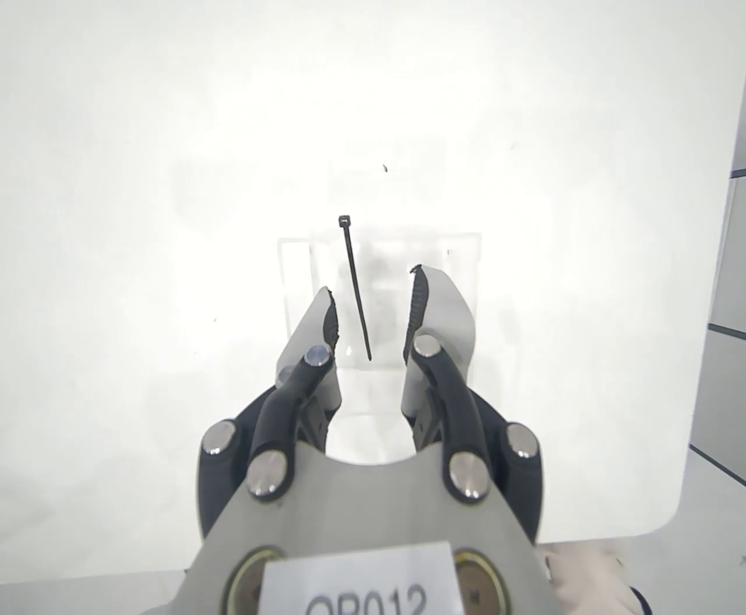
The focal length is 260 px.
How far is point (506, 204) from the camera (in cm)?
15.4
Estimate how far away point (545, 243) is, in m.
0.16
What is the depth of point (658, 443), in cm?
18.9
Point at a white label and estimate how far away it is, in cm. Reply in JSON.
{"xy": [355, 577], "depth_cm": 4.4}
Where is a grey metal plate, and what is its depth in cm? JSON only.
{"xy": [373, 523], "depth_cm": 5.1}
